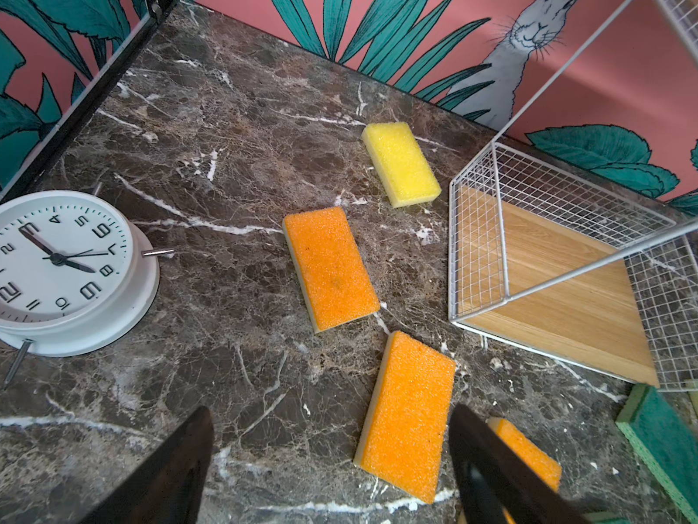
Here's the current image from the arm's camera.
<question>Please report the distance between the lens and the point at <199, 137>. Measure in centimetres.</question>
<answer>About 32.5 centimetres</answer>
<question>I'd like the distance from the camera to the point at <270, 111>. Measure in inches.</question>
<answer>About 14.8 inches</answer>
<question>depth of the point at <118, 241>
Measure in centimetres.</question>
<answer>About 21.6 centimetres</answer>
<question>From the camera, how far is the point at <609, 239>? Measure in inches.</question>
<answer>About 19.4 inches</answer>
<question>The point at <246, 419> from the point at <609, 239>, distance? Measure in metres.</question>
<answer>About 0.577 metres</answer>
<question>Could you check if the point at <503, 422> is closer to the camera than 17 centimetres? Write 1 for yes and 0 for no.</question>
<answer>0</answer>
